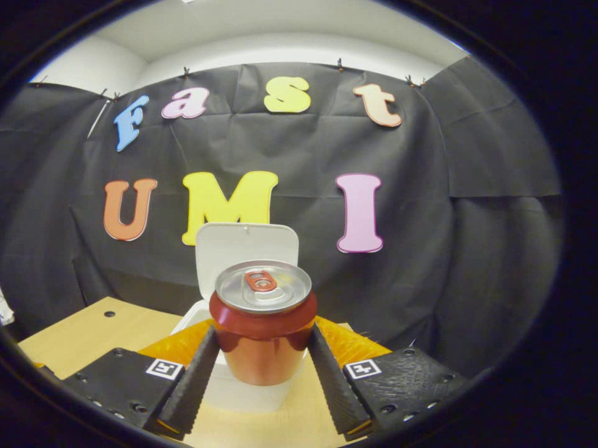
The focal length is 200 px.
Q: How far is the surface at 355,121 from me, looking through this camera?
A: roughly 26.5 inches
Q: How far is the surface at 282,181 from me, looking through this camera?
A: roughly 26.4 inches
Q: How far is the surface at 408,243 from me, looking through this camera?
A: roughly 26.8 inches
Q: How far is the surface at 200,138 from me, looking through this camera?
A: roughly 25.1 inches
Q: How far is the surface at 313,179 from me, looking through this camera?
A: roughly 26.7 inches
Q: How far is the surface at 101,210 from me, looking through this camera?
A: roughly 22.4 inches
